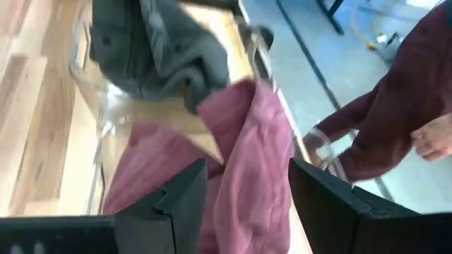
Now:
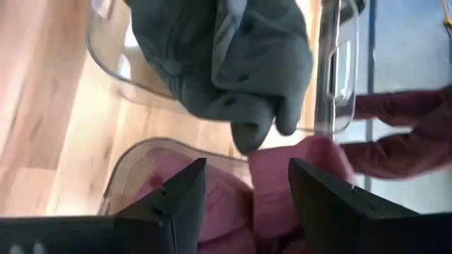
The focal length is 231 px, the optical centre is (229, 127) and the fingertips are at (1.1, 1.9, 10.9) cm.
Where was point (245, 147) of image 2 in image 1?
[194, 105]
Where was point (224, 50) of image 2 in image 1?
[160, 52]
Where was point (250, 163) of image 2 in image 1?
[199, 112]
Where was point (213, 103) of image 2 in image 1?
[163, 87]
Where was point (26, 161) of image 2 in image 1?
[32, 197]
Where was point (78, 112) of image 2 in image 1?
[72, 152]
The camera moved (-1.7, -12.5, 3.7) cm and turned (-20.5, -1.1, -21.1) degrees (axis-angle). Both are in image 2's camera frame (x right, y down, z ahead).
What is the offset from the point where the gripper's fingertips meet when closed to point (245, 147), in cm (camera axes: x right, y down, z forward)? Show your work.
Same point in image 1: (194, 105)
Lens distortion: small
Without the rotation = (194, 105) rotated by (20.5, 1.1, 21.1) degrees = (222, 5)
Shift in y = 5 − 147 = -142 px
Pixels from centre = 5 − 127 = -122 px
Depth = (focal length × move down − pixels from centre × move ahead) / shift = (231 × (-12.5) − (-122) × 3.7) / (-142) = (-2887.5 − (-451.4)) / (-142) = -2436.1 / (-142) = 17.2 cm
Right of the camera = (x − centre x) × depth / focal length = (245 − 229) × 17.2 / 231 = 1.2 cm
Down from the camera = (y − centre y) × depth / focal length = (147 − 127) × 17.2 / 231 = 1.5 cm
Offset = (right, down, depth) − fingertips = (1.2, 1.5, 17.2) − (1.1, 1.9, 10.9) = (0.1, -0.4, 6.3) cm
If I closed now, would that point be between the fingertips? no
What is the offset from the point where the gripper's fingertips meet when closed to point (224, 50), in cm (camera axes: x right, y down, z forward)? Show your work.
Same point in image 1: (160, 52)
Lens distortion: small
Without the rotation = (160, 52) rotated by (20.5, 1.1, 21.1) degrees = (205, -80)
Shift in y = -80 − 50 = -130 px
Pixels from centre = -80 − 127 = -207 px
Depth = (focal length × move down − pixels from centre × move ahead) / shift = (231 × (-12.5) − (-207) × 3.7) / (-130) = (-2887.5 − (-765.9)) / (-130) = -2121.6 / (-130) = 16.3 cm
Right of the camera = (x − centre x) × depth / focal length = (224 − 229) × 16.3 / 231 = -0.4 cm
Down from the camera = (y − centre y) × depth / focal length = (50 − 127) × 16.3 / 231 = -5.4 cm
Offset = (right, down, depth) − fingertips = (-0.4, -5.4, 16.3) − (1.1, 1.9, 10.9) = (-1.5, -7.3, 5.4) cm
If I closed now, would that point be between the fingertips? no
